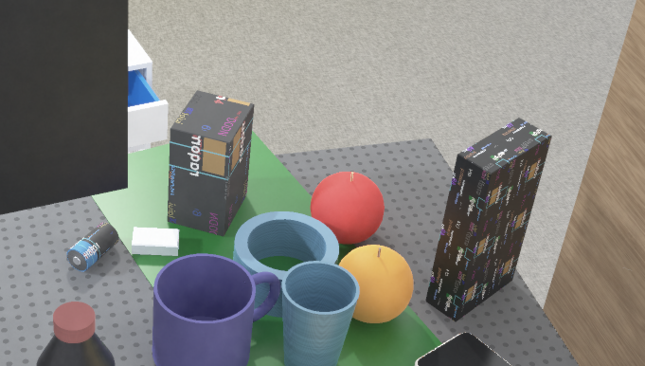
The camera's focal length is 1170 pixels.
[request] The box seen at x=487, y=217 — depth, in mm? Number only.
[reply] 1059
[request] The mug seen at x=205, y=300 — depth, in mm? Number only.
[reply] 1078
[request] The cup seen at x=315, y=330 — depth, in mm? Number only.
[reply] 995
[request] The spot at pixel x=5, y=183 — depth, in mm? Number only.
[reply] 964
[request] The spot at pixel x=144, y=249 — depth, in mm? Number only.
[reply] 1151
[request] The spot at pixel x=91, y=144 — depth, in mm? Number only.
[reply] 981
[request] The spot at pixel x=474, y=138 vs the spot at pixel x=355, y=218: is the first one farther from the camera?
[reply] Yes.
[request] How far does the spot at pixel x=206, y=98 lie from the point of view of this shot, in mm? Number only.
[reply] 1175
